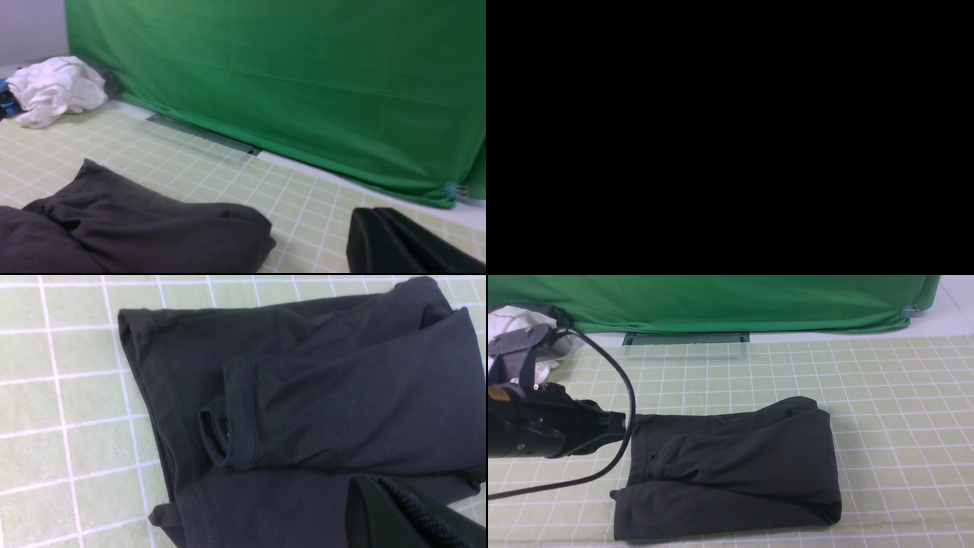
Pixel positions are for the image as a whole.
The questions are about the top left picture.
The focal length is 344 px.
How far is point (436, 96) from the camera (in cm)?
63.3
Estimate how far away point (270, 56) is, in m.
0.733
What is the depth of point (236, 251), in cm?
43.5
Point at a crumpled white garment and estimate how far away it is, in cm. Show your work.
Pixel: (57, 89)
Endpoints: (19, 102), (99, 75)
Span in pixels = √((99 - 19)² + (102 - 75)²) = 84 px
Physical span ≈ 19.9 cm
Distance = focal length · physical span / span in pixels = 344 · 19.9 / 84 = 81.5 cm
